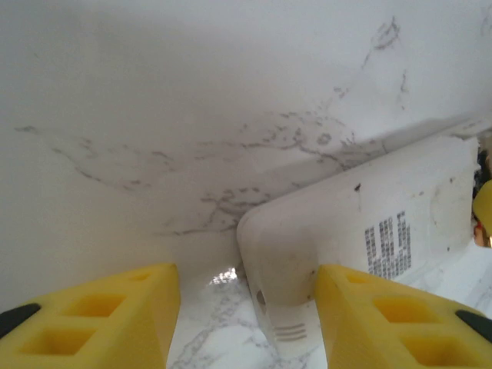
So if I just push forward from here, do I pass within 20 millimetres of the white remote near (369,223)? no
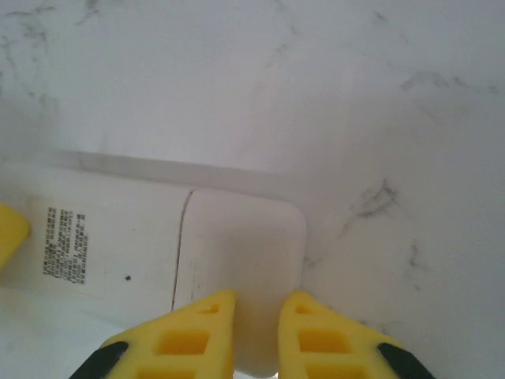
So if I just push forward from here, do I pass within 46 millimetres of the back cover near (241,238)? yes
